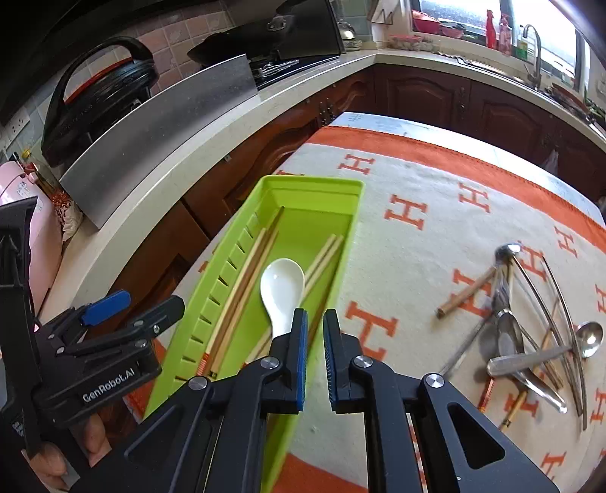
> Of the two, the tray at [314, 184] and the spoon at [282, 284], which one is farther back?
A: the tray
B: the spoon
A
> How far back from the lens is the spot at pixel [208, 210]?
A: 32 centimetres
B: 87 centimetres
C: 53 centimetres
A
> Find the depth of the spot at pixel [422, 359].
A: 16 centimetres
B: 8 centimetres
A
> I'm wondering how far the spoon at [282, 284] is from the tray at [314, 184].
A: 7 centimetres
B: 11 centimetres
B
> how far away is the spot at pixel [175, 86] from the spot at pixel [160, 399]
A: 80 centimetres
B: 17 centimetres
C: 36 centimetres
C
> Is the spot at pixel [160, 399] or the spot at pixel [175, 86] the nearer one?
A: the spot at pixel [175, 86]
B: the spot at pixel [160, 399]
B
